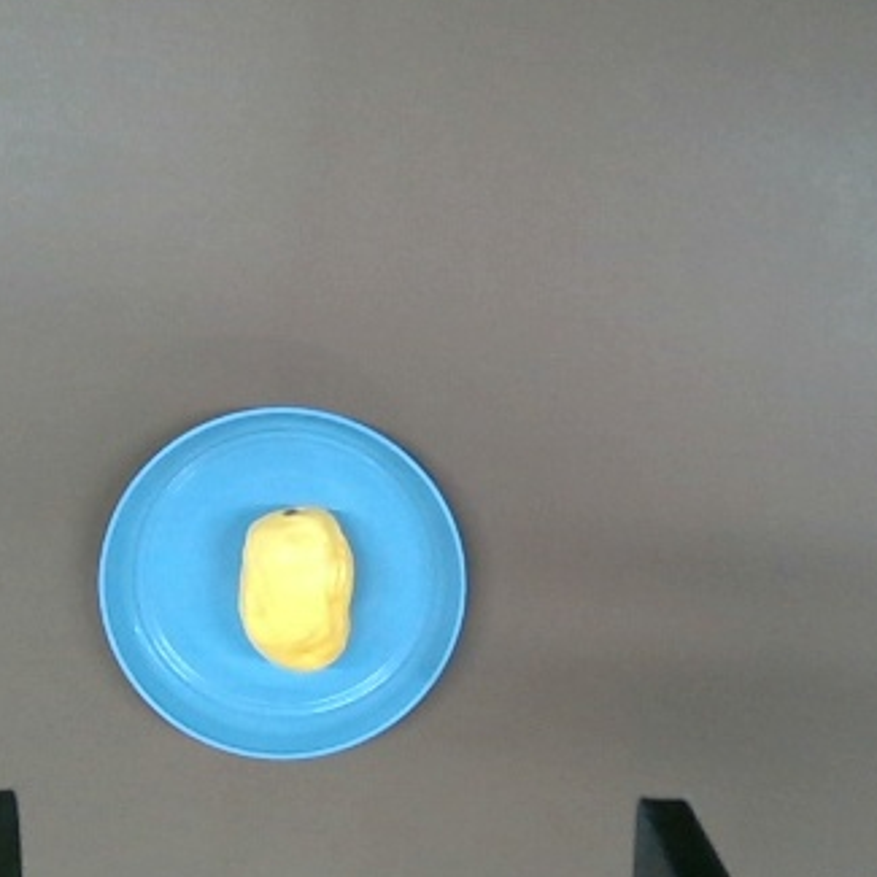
After exchanging the two side halves of this picture, would the left half contain the part of the light-blue plate at x=252, y=462?

no

The yellow potato at x=295, y=589 would vanish from the frame earliest under a pan in which direction, right or left?

right

Along a one-metre shelf, which could you line up fewer of, end to end: the light-blue plate at x=252, y=462 or the yellow potato at x=295, y=589?

the light-blue plate

Compared with the light-blue plate at x=252, y=462, is the yellow potato at x=295, y=589 the object that calls for a wider grip from the robot hand?

no

